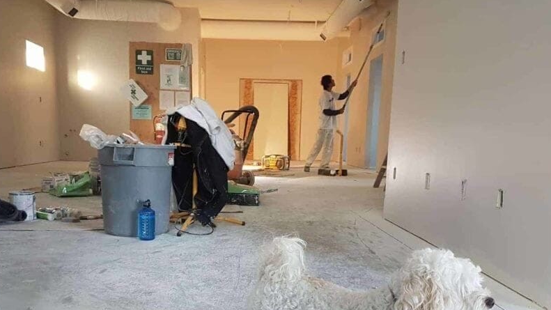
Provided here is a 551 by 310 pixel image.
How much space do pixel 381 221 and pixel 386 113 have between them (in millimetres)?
3569

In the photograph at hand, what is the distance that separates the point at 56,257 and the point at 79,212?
45.6 inches

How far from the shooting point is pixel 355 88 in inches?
344

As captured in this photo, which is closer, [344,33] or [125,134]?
[125,134]

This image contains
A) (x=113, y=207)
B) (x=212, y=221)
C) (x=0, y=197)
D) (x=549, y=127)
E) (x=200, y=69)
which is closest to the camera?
(x=549, y=127)

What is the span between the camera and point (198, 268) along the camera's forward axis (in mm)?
2032

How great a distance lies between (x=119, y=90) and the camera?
802 cm

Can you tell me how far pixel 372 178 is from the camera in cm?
645

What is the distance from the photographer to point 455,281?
0.87 m

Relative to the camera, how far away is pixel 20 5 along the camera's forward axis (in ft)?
21.7

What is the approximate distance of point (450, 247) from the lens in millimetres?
2373

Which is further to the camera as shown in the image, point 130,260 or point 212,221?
point 212,221

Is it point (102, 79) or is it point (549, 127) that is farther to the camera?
point (102, 79)

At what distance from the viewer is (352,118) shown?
8.85 metres

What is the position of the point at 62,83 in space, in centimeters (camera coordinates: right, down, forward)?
(-488, -162, 804)

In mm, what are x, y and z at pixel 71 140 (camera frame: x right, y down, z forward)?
(-4781, -341, 8197)

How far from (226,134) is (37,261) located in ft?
4.77

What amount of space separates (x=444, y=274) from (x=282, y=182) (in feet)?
15.7

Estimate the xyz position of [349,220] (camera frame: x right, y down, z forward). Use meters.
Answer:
(0.67, 0.60, 3.29)

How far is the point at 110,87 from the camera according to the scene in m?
8.02

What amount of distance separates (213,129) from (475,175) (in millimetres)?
1711

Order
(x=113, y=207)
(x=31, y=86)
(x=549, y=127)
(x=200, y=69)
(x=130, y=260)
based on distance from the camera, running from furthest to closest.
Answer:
(x=200, y=69) > (x=31, y=86) > (x=113, y=207) > (x=130, y=260) > (x=549, y=127)

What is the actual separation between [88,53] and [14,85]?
192 centimetres
